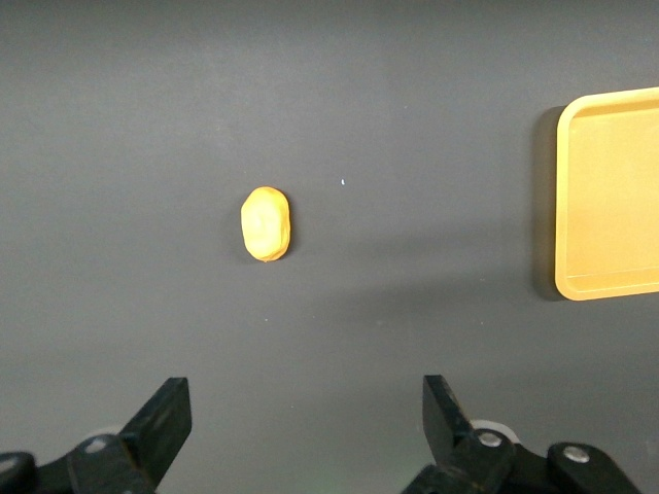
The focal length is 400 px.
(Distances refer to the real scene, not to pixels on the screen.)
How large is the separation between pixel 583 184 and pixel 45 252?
2.369ft

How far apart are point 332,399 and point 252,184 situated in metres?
0.33

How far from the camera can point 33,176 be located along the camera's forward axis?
512mm

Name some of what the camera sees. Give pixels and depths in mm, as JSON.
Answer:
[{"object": "tray", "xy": [608, 196], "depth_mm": 524}, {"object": "potato", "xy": [267, 223], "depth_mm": 476}]

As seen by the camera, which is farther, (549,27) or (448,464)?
(549,27)

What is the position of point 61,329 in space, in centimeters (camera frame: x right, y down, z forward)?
(-38.4, 11.1, 55.9)

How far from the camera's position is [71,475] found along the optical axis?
0.309 ft

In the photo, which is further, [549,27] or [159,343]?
[159,343]

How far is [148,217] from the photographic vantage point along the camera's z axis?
1.726 feet

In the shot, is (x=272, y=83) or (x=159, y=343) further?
(x=159, y=343)

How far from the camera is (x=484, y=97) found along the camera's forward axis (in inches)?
19.62

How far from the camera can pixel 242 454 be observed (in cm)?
60.7

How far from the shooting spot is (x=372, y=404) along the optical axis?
0.59 metres

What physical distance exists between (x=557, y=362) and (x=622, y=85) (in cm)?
38.3

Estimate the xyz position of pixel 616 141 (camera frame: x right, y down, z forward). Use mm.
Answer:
(365, -142, 509)

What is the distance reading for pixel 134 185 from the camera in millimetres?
517

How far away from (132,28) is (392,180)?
36.7 centimetres

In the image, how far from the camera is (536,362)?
581mm
